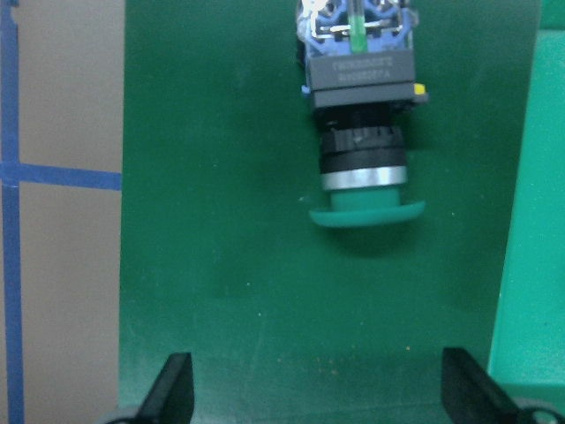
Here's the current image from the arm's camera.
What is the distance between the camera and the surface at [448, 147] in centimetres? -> 15.2 cm.
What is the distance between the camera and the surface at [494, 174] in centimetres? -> 15.3 cm.
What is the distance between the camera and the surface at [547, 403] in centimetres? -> 23.9 cm.
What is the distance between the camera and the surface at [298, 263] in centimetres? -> 16.0 cm.
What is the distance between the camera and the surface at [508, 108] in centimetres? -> 14.9 cm.
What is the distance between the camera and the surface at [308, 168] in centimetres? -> 15.4 cm.
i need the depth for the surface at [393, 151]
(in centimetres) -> 13.3 cm.
